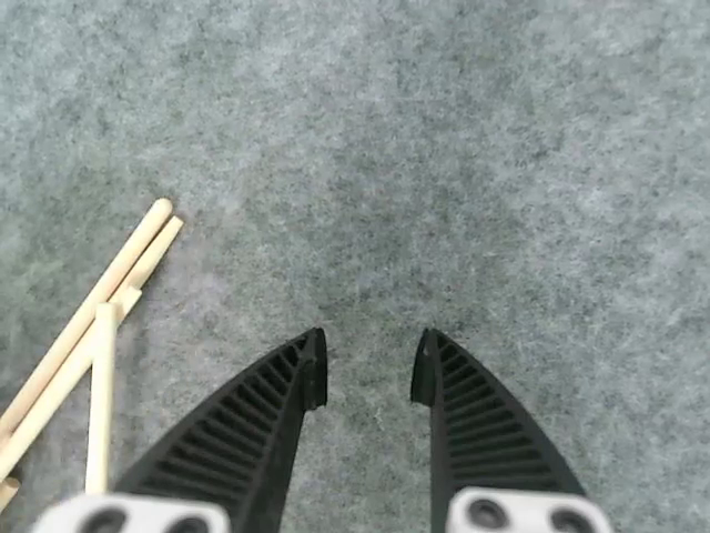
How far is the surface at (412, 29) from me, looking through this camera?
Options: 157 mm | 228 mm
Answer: 157 mm
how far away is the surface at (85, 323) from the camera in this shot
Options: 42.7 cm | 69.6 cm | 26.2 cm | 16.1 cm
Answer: 16.1 cm
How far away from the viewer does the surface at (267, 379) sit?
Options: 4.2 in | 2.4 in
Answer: 4.2 in
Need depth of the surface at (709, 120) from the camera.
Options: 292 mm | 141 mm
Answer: 141 mm
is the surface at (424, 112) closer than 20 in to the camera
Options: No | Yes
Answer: Yes
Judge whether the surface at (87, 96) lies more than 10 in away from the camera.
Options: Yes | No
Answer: No
